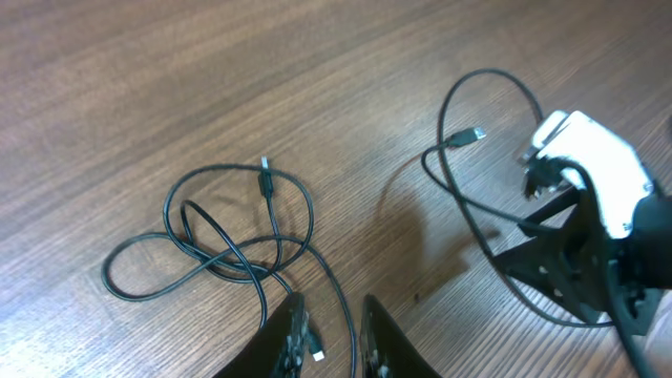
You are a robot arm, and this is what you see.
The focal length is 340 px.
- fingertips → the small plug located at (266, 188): 18cm
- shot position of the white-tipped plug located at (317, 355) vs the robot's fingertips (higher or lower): lower
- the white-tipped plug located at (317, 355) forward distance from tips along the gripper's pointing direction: 10cm
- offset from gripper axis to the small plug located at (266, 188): left by 5cm / down by 4cm
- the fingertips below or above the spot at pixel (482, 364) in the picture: above
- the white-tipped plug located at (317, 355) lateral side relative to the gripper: left
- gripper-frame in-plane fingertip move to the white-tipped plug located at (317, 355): left by 1cm / down by 15cm
